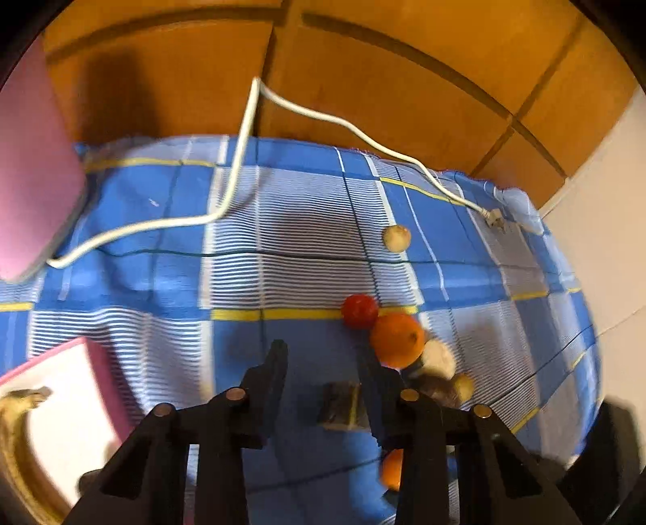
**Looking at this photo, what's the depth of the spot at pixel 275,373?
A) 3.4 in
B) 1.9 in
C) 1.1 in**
A

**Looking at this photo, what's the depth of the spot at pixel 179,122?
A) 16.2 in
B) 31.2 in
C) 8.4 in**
C

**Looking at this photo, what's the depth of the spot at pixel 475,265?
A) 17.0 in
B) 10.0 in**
B

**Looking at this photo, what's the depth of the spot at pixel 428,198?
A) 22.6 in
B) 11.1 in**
B

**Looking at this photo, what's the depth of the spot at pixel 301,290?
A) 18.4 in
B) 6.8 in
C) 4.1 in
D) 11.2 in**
B

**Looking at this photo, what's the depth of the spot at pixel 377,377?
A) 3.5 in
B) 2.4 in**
A

